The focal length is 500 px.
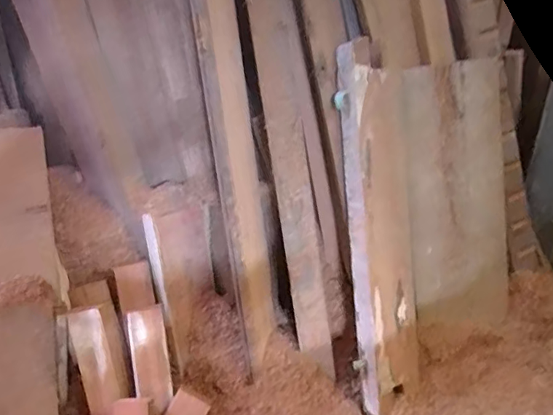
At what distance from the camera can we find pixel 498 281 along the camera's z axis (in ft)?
4.11

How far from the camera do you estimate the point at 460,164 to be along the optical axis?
46.15 inches

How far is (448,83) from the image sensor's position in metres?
1.14

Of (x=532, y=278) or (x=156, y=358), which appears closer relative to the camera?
(x=156, y=358)

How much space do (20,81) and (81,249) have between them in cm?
36.5

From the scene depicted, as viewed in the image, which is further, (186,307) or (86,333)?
(186,307)

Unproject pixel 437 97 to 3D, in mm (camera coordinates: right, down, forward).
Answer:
(365, -249, 1134)

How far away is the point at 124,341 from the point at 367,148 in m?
0.63

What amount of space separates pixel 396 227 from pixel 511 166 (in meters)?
0.39

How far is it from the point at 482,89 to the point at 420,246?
1.273 ft

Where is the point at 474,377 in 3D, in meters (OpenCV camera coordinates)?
(0.477, 0.409, 1.206)

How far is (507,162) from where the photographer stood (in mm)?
1240

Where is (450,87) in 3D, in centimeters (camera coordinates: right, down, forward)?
(39.5, -27.2, 113.8)

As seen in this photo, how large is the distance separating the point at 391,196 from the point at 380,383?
0.40 metres

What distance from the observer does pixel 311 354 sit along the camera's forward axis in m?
1.14

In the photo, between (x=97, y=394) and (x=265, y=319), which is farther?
(x=265, y=319)

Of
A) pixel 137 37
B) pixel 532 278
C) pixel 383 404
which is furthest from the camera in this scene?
pixel 532 278

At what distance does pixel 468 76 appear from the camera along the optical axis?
1.14m

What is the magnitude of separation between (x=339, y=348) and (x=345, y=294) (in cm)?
12.7

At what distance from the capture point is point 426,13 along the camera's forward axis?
112.5cm

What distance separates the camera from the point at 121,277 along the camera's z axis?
1.06 m

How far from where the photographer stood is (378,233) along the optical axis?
1059mm

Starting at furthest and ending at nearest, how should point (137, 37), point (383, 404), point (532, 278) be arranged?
1. point (532, 278)
2. point (383, 404)
3. point (137, 37)
